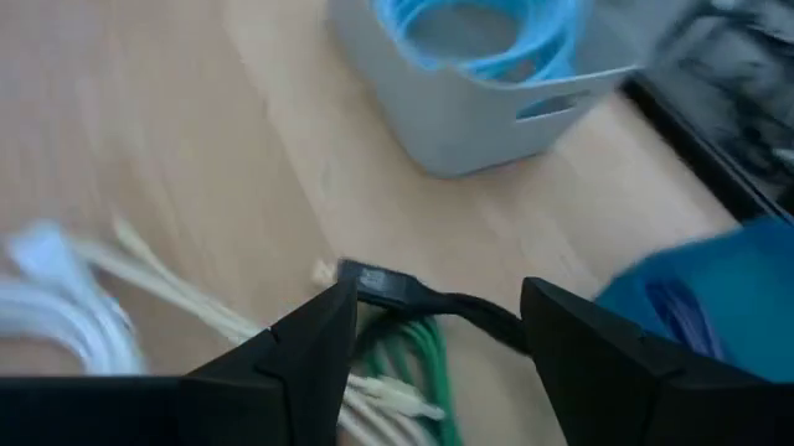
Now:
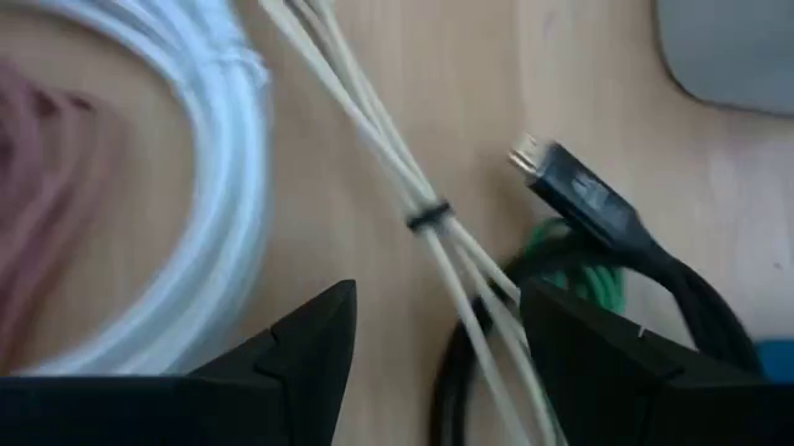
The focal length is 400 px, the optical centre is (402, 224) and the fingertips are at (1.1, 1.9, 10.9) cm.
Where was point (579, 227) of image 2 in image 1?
[380, 305]
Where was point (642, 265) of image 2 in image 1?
[434, 309]
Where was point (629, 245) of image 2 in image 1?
[413, 302]
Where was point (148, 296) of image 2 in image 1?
out of view
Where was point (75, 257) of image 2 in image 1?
out of view
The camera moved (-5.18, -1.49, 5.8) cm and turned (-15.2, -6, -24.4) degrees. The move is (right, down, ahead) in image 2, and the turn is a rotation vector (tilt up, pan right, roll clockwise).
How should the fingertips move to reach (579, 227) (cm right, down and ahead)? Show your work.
Match in image 1: (380, 305)
Lens distortion: small
Corrected for the turn = (380, 305) rotated by (15.2, 6, 24.4) degrees = (412, 194)
Parallax in x = 412 - 579 = -167 px
Pixels from centre = 412 - 402 = 10 px
Depth = (focal length * move right - pixels from centre * move ahead) / parallax = (400 * (-5.18) - 10 * 5.8) / (-167) = (-2072 - 58) / (-167) = -2130 / (-167) = 12.8 cm
Right of the camera = (x - centre x) * depth / focal length = (579 - 402) * 12.8 / 400 = 5.7 cm
Down from the camera = (y - centre y) * depth / focal length = (227 - 224) * 12.8 / 400 = 0.1 cm
Offset = (right, down, depth) - fingertips = (5.7, 0.1, 12.8) - (1.1, 1.9, 10.9) = (4.6, -1.8, 1.9) cm
Between the fingers? no
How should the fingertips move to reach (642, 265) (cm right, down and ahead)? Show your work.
Match in image 1: (434, 309)
Lens distortion: small
Corrected for the turn = (434, 309) rotated by (15.2, 6, 24.4) degrees = (459, 219)
Parallax in x = 459 - 642 = -183 px
Pixels from centre = 459 - 402 = 57 px
Depth = (focal length * move right - pixels from centre * move ahead) / parallax = (400 * (-5.18) - 57 * 5.8) / (-183) = (-2072 - 330.6) / (-183) = -2402.6 / (-183) = 13.1 cm
Right of the camera = (x - centre x) * depth / focal length = (642 - 402) * 13.1 / 400 = 7.9 cm
Down from the camera = (y - centre y) * depth / focal length = (265 - 224) * 13.1 / 400 = 1.3 cm
Offset = (right, down, depth) - fingertips = (7.9, 1.3, 13.1) - (1.1, 1.9, 10.9) = (6.8, -0.6, 2.2) cm
Between the fingers? no
